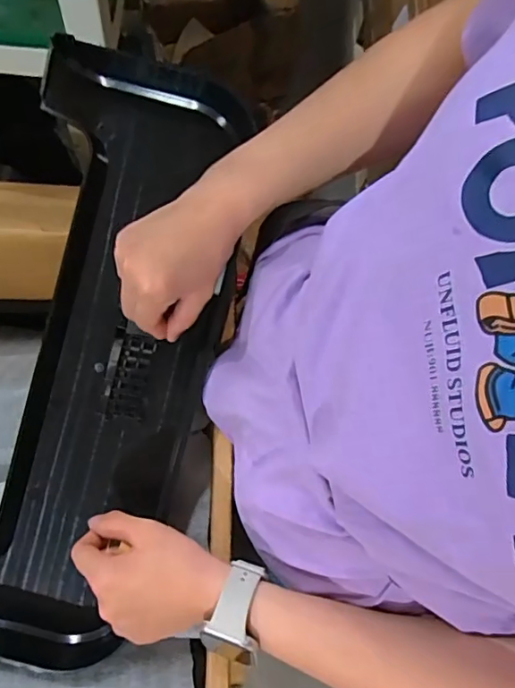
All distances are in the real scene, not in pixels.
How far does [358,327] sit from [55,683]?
37.9 centimetres

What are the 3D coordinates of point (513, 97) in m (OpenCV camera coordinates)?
(0.084, -0.082, 0.194)

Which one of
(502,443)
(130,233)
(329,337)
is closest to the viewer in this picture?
(502,443)

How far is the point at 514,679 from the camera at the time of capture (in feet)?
0.97

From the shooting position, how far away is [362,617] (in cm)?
33.4

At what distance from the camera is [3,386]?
438mm

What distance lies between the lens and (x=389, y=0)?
1.28 meters

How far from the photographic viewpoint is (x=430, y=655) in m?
0.31

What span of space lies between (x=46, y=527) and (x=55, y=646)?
0.322ft

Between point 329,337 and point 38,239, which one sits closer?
point 329,337

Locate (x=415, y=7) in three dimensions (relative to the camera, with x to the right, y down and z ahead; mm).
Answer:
(310, -684, 1172)

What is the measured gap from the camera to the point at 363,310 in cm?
25.1

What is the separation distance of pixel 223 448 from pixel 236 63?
140.0 centimetres

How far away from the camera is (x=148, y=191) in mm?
445

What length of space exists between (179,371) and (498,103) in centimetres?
30.2

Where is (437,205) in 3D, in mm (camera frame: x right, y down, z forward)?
(67, -52, 216)

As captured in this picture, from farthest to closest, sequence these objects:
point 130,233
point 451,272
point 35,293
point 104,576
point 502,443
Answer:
point 35,293, point 130,233, point 104,576, point 451,272, point 502,443

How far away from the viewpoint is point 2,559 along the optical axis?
40.5 centimetres

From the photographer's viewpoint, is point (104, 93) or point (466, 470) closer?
point (466, 470)

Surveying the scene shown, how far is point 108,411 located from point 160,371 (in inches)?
2.21

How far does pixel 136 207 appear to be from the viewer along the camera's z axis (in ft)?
1.45

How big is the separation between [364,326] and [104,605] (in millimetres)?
256

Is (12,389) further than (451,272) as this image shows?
Yes
